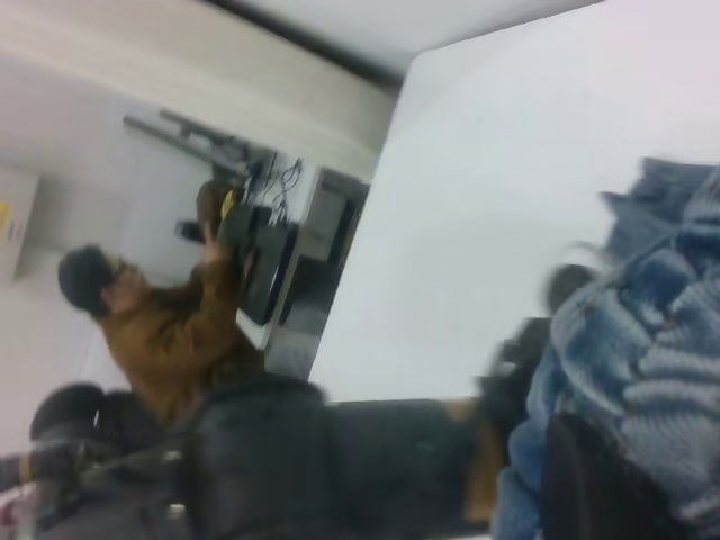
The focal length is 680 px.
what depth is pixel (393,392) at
The estimated depth of pixel (393,392) from the camera is 77.1 cm.

